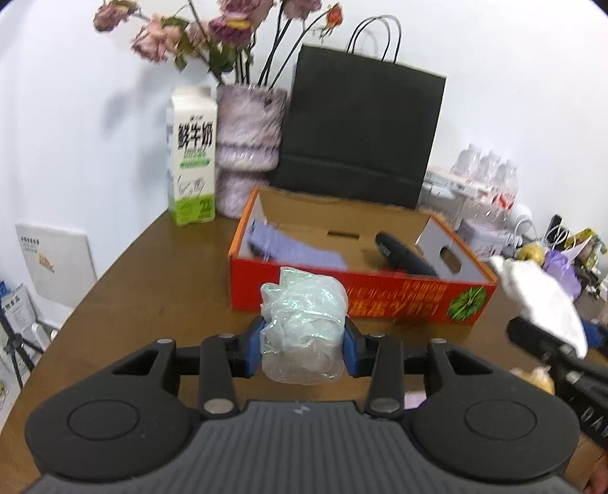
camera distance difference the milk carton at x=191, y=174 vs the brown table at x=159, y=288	11 cm
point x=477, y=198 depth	44 cm
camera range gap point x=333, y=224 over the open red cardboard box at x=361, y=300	20 cm
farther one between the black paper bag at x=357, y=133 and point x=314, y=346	the black paper bag at x=357, y=133
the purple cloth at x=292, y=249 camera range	39 cm
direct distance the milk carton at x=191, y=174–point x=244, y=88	16 cm
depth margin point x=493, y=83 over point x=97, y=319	20 cm
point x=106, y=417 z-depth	4 cm
